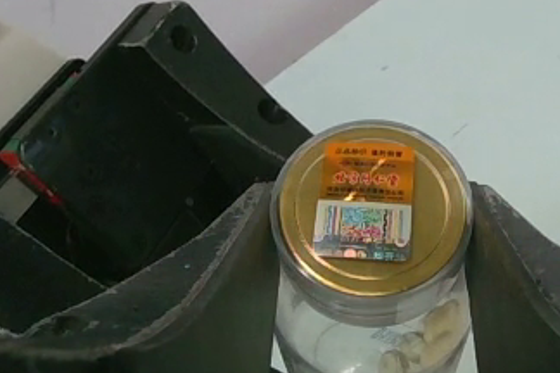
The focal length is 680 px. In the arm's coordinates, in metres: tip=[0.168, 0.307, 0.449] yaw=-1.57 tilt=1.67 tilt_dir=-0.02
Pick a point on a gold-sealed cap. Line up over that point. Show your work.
Gold-sealed cap: pixel (436, 235)
Where the gripper would land: (372, 200)
Offset right in the picture ≈ 0.015 m
Offset up in the picture ≈ -0.018 m
Picture right, in the arm's axes = (cos(yaw), sin(yaw)) = (cos(-1.57), sin(-1.57)) = (0.001, -1.000)
Picture up, in the arm's axes = (-sin(yaw), cos(yaw)) = (1.000, 0.001)
Move = offset right × picture right + offset up × picture up = 0.015 × (0.001, -1.000) + (-0.018) × (1.000, 0.001) = (-0.018, -0.015) m
New position = tip + move = (0.168, 0.307) + (-0.018, -0.015) = (0.150, 0.292) m
Distance to move = √((-0.018)² + (-0.015)²) = 0.023 m
Lined up before moving (within 0.02 m)? 0.023 ≥ 0.02, so no
